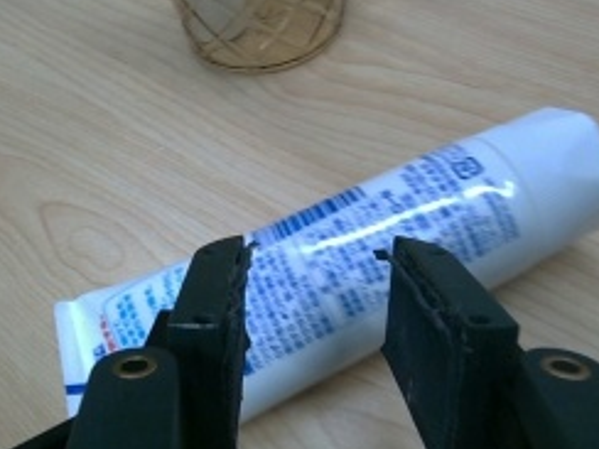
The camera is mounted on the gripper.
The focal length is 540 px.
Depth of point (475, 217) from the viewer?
0.129 m
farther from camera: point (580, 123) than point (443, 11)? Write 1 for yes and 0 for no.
0
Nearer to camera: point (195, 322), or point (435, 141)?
point (195, 322)
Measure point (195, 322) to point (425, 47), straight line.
0.182 m
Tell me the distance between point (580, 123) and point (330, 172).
0.078 m
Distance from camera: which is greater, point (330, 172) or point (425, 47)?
point (425, 47)
